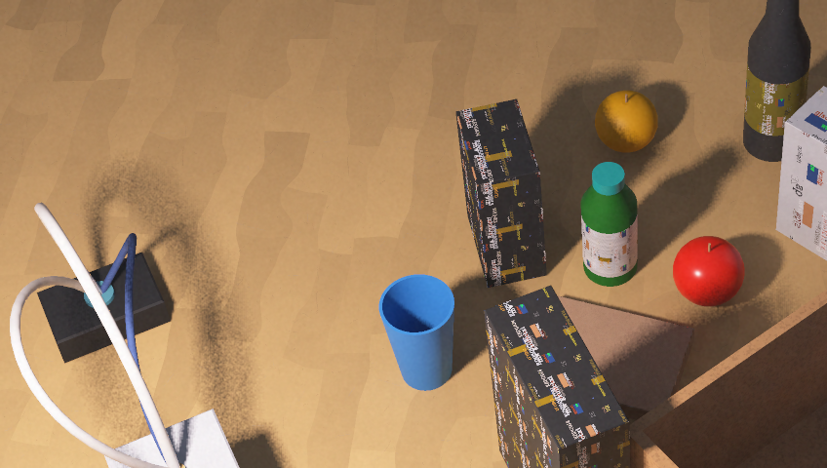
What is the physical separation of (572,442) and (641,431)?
0.276 feet

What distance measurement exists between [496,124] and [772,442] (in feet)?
1.273

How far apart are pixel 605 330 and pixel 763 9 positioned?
0.475 m

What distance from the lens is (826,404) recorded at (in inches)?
69.23

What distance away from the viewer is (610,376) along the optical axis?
5.835ft

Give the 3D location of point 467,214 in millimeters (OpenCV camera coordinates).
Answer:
(55, -19, 1938)

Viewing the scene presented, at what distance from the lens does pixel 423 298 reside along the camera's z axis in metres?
1.787

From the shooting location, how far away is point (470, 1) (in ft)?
7.004

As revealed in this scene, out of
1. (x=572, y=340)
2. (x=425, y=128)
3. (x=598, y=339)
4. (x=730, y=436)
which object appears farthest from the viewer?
(x=425, y=128)

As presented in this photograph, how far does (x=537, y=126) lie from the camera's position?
200.9cm

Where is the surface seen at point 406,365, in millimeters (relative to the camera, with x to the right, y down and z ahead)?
(-7, 122, 1780)

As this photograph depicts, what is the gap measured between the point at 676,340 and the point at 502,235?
0.191 m

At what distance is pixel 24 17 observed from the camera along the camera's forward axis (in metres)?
2.187

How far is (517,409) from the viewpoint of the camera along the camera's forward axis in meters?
1.608

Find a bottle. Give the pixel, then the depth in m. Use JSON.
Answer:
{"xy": [610, 227], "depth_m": 1.798}

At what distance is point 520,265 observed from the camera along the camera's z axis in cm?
186.4

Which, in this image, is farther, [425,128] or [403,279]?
[425,128]

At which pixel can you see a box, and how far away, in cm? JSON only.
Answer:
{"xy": [550, 390], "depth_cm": 153.6}

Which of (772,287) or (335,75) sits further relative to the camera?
(335,75)
